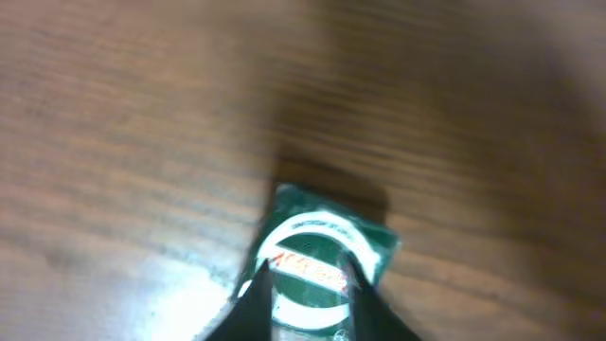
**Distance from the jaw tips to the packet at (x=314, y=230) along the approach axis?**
42 millimetres

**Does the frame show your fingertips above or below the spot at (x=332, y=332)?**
above

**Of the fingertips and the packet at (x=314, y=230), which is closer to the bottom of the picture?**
the fingertips

